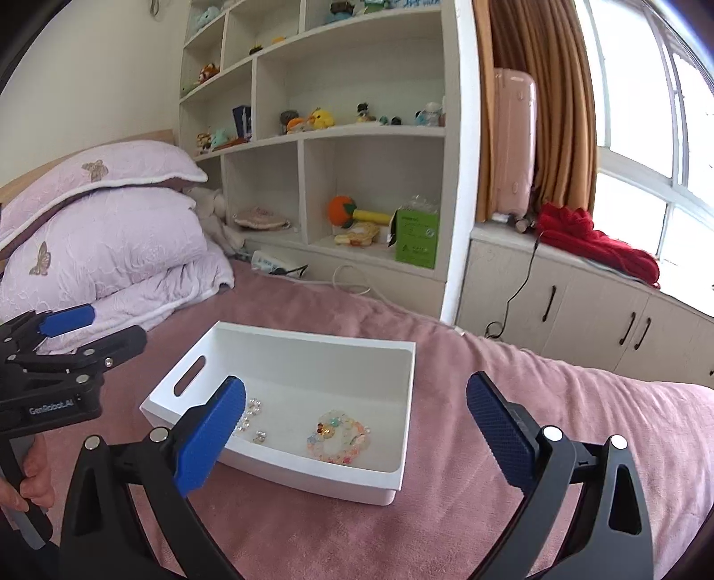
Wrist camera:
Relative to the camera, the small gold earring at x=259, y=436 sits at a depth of 31.2 cm.
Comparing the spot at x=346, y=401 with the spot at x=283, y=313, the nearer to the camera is the spot at x=346, y=401.
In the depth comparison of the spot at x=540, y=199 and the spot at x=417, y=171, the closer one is the spot at x=417, y=171.
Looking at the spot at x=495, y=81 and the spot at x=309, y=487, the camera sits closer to the spot at x=309, y=487.
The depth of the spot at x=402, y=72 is 50.9 cm.
